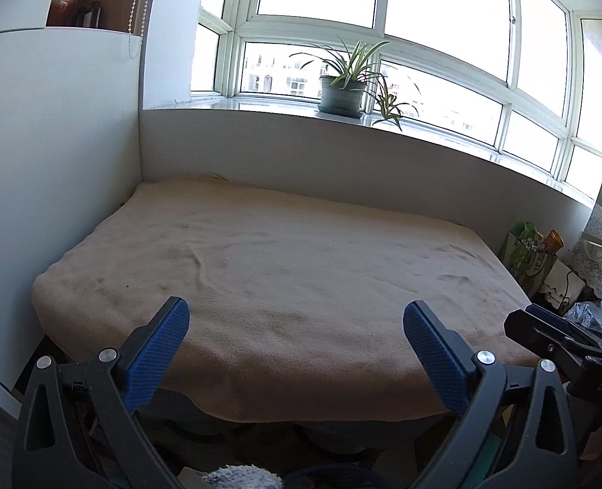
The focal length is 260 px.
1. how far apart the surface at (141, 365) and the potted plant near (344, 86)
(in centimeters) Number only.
80.9
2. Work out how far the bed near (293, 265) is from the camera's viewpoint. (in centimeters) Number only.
37.8
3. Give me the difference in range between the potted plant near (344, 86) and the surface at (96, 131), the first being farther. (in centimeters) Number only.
25.8
